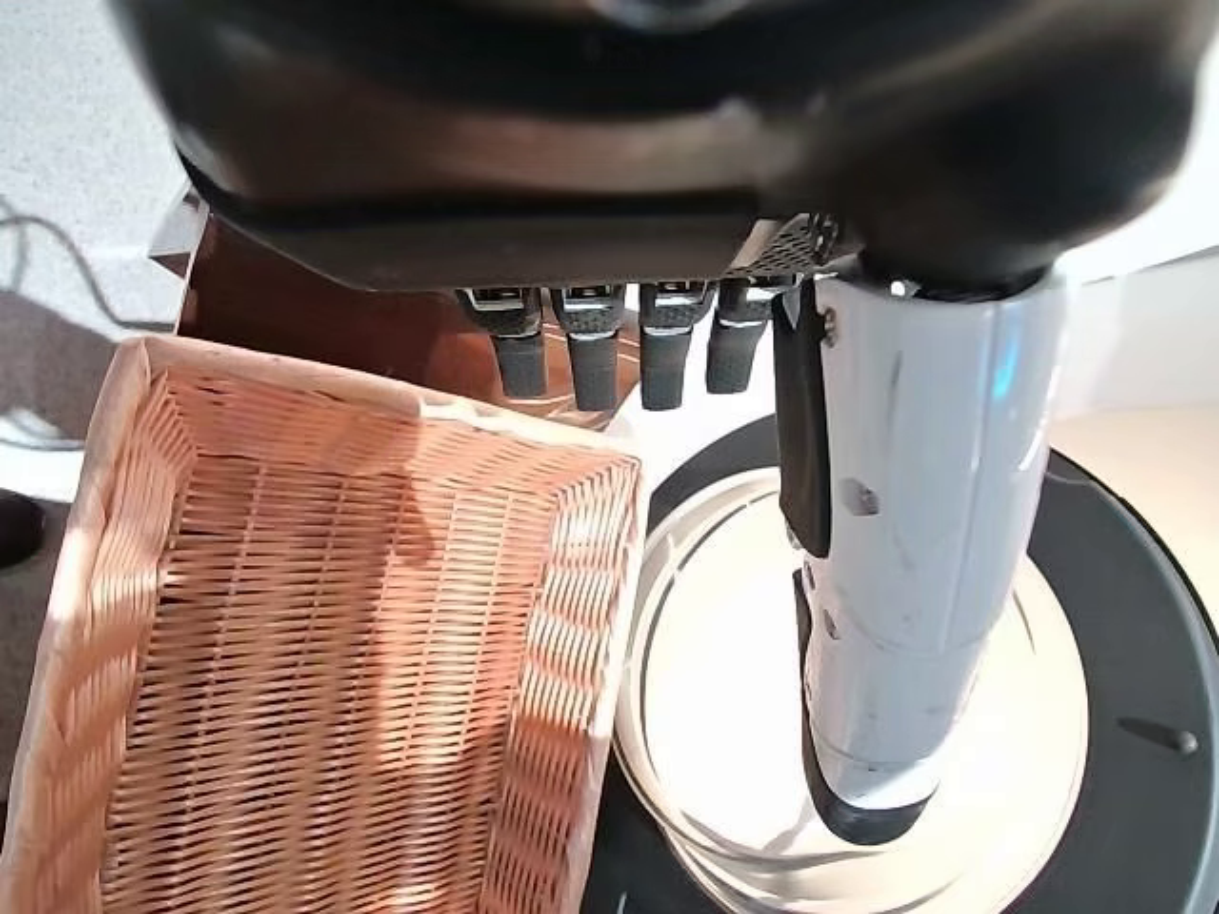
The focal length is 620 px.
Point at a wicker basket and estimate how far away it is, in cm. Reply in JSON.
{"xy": [332, 646], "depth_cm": 27.3}
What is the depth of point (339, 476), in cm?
27.1
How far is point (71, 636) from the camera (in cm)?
17.8
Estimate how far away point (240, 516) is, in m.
0.247
